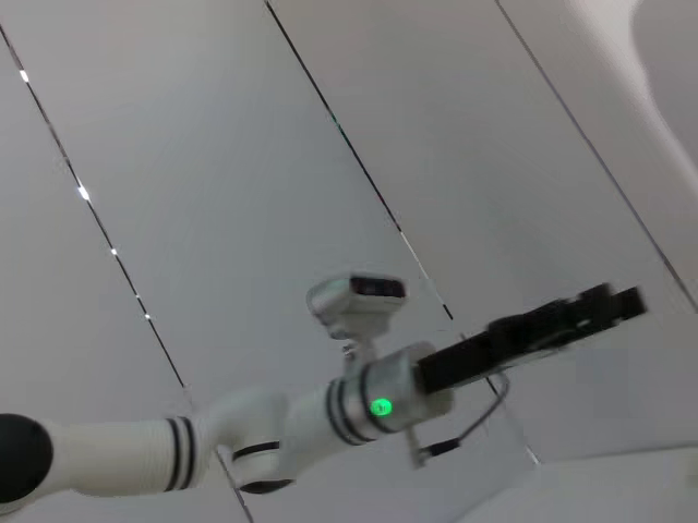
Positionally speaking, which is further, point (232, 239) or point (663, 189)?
point (232, 239)

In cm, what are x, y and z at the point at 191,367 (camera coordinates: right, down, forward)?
(-22.1, 14.1, 88.7)

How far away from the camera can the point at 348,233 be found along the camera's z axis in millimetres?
1015

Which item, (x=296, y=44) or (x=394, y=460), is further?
(x=296, y=44)

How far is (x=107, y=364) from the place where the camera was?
2.777ft

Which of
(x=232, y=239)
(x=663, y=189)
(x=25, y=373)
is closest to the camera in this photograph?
(x=663, y=189)

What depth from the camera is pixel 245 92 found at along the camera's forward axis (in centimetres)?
102.7

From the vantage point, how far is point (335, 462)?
2.989ft

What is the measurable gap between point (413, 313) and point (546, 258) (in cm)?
25.8

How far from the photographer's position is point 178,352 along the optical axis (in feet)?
2.908

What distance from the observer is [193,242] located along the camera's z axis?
0.937 m

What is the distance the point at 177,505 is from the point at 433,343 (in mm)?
422

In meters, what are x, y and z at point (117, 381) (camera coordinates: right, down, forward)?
(-0.304, 0.151, 0.844)

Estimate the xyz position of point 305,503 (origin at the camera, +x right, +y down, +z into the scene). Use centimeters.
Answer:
(-6.7, 32.1, 88.4)

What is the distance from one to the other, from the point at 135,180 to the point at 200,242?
124mm

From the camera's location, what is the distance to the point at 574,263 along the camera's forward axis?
30.67 inches

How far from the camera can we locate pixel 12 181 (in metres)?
0.874

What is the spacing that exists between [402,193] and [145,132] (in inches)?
15.29

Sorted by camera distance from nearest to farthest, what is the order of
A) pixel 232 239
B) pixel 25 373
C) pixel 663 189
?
pixel 663 189
pixel 25 373
pixel 232 239

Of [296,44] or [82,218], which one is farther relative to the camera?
[296,44]

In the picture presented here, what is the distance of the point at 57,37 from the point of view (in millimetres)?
961

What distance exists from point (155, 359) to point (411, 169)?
0.446 meters

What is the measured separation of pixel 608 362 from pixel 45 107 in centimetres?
81.6
